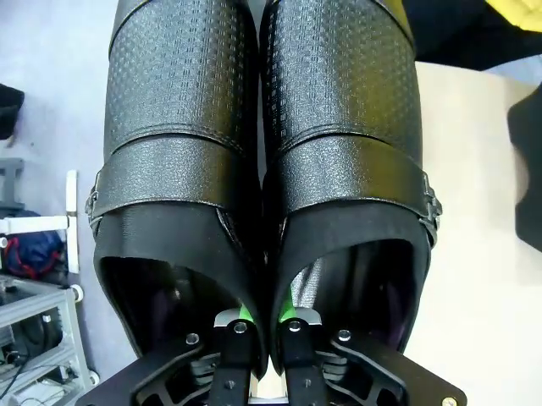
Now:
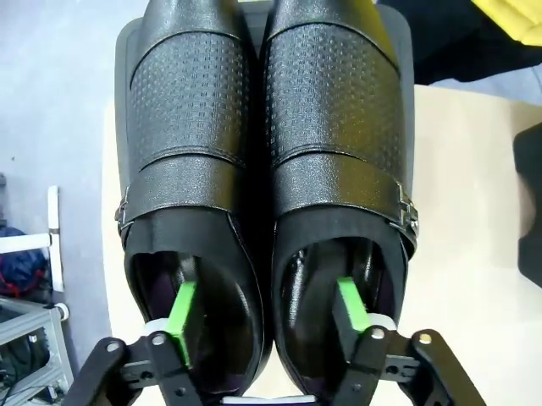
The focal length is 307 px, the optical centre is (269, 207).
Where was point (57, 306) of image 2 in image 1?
[72, 287]
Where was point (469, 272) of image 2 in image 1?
[467, 232]
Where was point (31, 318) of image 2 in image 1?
[46, 297]
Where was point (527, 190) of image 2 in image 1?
[521, 159]
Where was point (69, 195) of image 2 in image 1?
[87, 179]
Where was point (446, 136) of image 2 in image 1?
[443, 107]
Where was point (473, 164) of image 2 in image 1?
[469, 133]
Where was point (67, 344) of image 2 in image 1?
[80, 326]
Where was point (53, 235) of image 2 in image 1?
[71, 218]
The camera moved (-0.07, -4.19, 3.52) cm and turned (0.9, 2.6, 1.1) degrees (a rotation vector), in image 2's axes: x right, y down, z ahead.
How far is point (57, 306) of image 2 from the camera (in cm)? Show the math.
Same point in image 1: (72, 287)
Lens distortion: too large to triangulate
Estimated depth ≈ 119.2 cm
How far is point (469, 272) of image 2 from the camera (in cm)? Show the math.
Same point in image 1: (467, 232)
Lens distortion: too large to triangulate
Estimated depth ≈ 28.3 cm
